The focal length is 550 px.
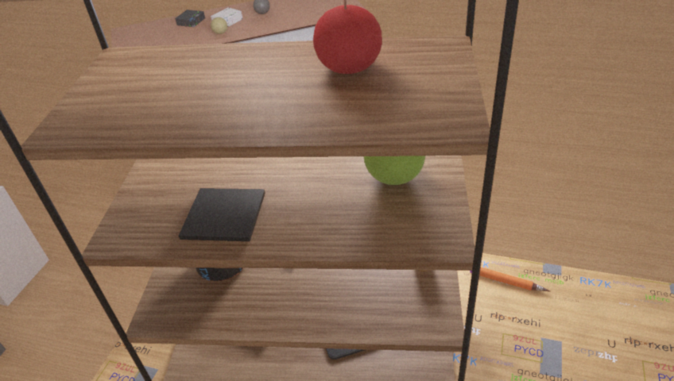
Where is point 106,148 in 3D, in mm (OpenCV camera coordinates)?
(-208, -38, 497)

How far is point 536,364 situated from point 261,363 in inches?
15.99

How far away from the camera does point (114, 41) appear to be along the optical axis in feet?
6.30

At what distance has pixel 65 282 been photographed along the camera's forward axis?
225.1 cm

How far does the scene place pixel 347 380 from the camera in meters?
0.80

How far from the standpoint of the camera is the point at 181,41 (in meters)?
1.88

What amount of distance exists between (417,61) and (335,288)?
1.059ft

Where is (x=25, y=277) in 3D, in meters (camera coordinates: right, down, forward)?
(-1.268, 0.354, 2.237)

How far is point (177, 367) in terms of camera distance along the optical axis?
32.84 inches

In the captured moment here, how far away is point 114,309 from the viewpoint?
6.974ft

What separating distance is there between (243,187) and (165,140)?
185 millimetres

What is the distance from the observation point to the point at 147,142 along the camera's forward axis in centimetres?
50.0

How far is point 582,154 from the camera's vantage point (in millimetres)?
2619

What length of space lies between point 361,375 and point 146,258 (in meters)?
0.37

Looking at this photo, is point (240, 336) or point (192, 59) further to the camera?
point (240, 336)

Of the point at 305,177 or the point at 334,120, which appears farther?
the point at 305,177

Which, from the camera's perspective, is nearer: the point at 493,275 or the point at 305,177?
the point at 305,177

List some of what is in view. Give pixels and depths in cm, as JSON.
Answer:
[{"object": "tile", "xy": [222, 214], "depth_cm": 63.1}, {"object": "marker", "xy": [510, 279], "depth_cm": 91.0}]
